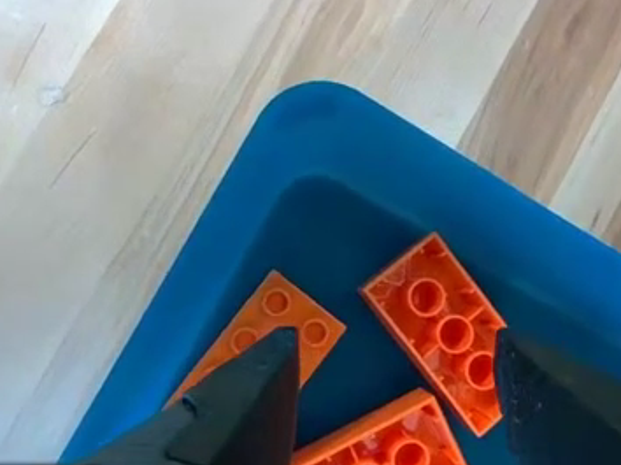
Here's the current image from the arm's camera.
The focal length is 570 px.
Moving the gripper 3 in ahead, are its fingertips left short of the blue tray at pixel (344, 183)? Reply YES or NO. YES.
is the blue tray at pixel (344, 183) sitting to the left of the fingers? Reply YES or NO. YES.
